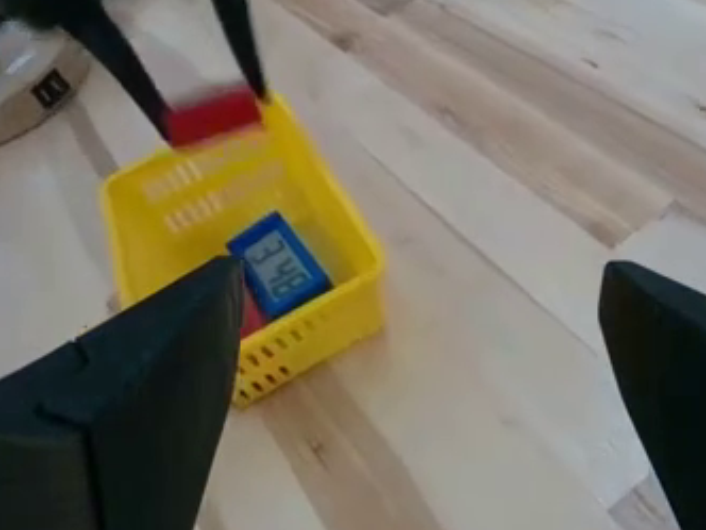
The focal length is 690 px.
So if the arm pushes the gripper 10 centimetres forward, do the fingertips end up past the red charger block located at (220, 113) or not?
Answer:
no
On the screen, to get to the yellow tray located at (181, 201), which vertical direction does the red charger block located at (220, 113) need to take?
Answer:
down
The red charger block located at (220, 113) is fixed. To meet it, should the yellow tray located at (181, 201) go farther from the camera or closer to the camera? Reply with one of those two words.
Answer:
closer
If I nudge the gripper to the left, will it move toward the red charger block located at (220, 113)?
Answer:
yes
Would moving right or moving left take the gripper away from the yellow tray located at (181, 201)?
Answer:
right
